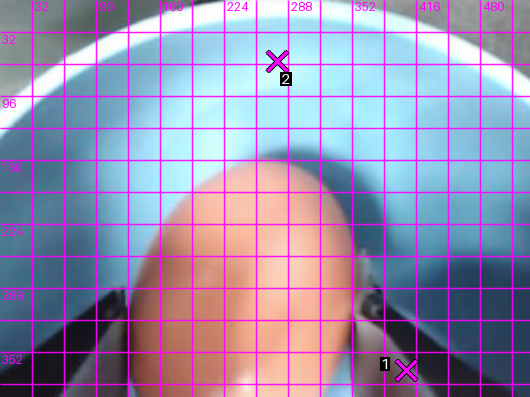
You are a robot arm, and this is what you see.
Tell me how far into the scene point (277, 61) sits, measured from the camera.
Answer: 4.3 in
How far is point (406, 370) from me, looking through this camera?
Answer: 3.9 in
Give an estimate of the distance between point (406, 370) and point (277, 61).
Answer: 2.2 in
